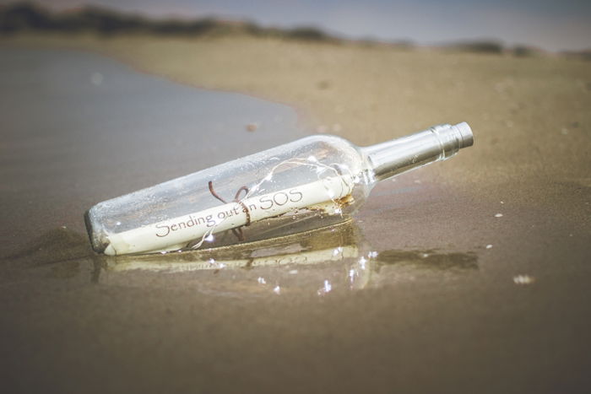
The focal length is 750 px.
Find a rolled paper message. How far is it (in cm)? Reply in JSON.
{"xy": [228, 217], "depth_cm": 54.5}
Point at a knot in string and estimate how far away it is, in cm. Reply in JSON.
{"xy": [237, 201], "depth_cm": 55.1}
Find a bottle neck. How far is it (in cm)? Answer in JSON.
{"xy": [418, 149], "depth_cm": 56.3}
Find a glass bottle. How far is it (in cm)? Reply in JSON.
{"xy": [264, 193], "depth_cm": 55.5}
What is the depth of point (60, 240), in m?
0.581
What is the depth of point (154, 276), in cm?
52.0
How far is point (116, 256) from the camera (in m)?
0.545
